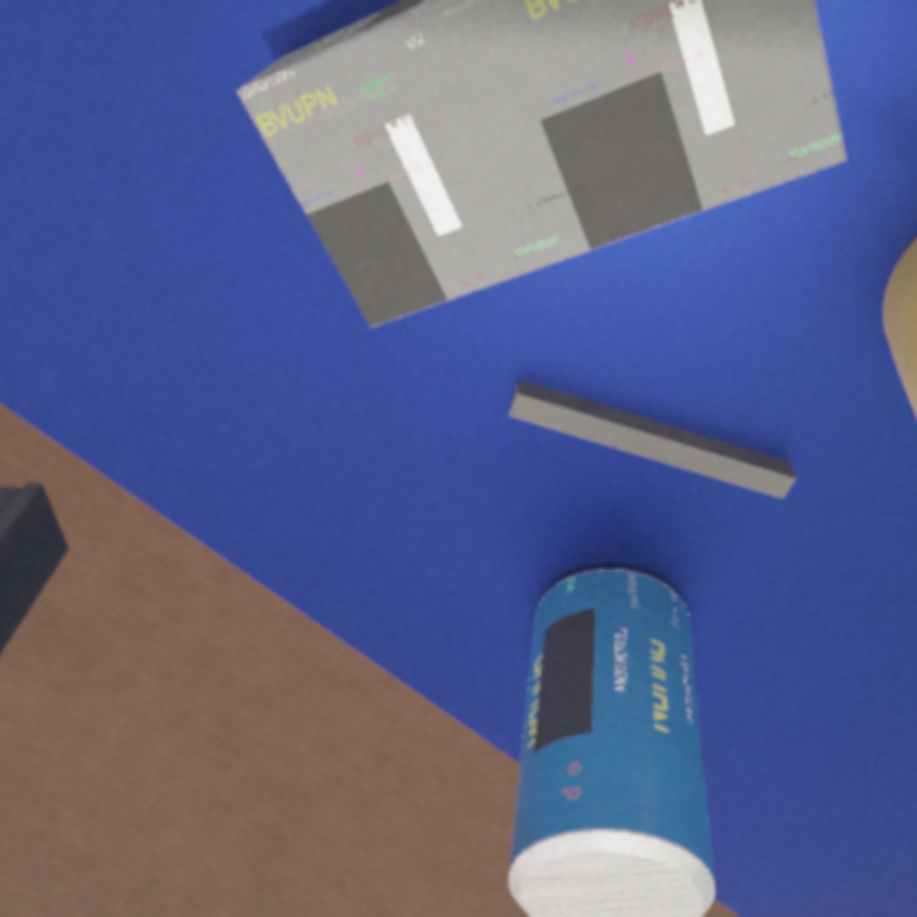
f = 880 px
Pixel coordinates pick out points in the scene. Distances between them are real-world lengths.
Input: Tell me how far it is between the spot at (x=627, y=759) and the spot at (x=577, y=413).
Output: ~5 inches
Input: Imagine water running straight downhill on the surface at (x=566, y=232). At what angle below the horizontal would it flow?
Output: ~0 degrees
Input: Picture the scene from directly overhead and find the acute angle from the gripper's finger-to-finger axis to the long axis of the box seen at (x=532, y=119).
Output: ~22 degrees
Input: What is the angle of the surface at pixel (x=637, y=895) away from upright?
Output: ~90 degrees
